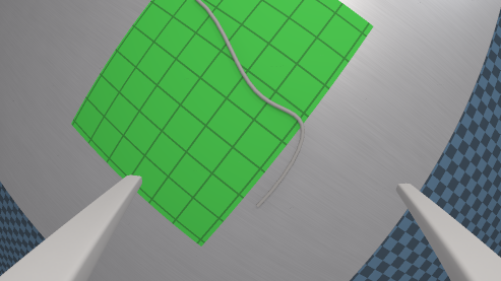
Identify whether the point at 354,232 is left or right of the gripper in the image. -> Right for the point at 354,232.
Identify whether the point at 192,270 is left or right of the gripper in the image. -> Left for the point at 192,270.
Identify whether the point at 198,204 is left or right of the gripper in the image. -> Left for the point at 198,204.
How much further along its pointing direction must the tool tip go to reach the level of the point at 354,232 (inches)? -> 6.9 in ahead.
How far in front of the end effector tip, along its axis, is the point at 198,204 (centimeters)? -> The point at 198,204: 20.4 cm.
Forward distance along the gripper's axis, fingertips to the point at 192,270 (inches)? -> The point at 192,270 is 6.6 in ahead.
